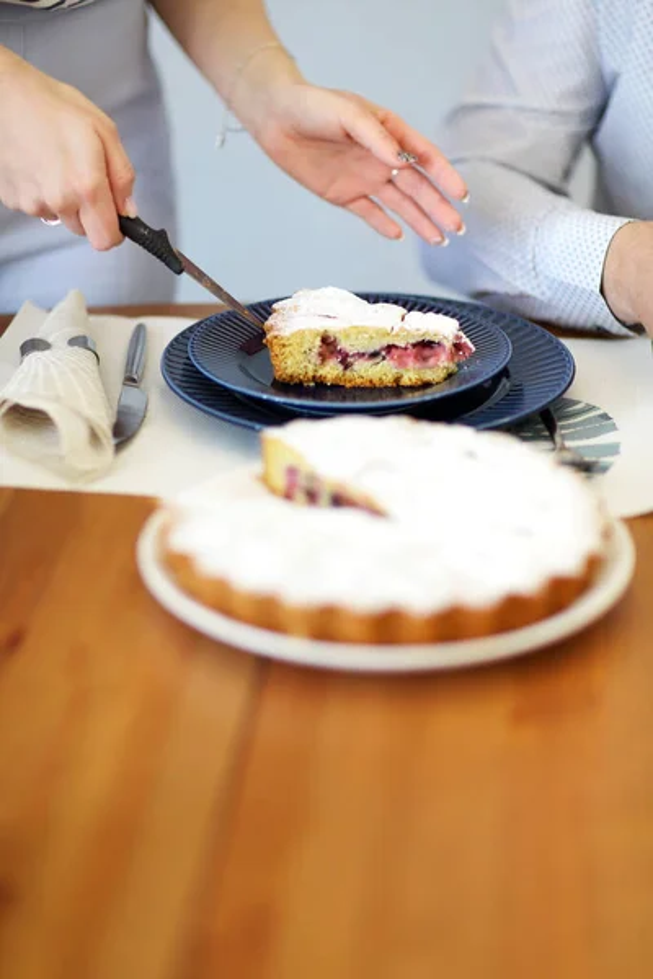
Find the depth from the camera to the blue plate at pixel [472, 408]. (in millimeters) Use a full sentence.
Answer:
The z-distance from the camera to the blue plate at pixel [472, 408] is 1167mm.
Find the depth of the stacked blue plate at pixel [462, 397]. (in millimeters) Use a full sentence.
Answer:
The z-distance from the camera to the stacked blue plate at pixel [462, 397] is 1189mm.
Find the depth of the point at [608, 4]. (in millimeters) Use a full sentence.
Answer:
The z-distance from the camera to the point at [608, 4] is 1473mm.
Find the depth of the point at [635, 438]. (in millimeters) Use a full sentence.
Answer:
The z-distance from the camera to the point at [635, 438] is 1153mm.
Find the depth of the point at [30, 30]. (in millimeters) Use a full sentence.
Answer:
The z-distance from the camera to the point at [30, 30] is 1468mm.
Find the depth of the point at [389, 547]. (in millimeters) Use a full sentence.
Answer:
The z-distance from the camera to the point at [389, 547] is 879mm.
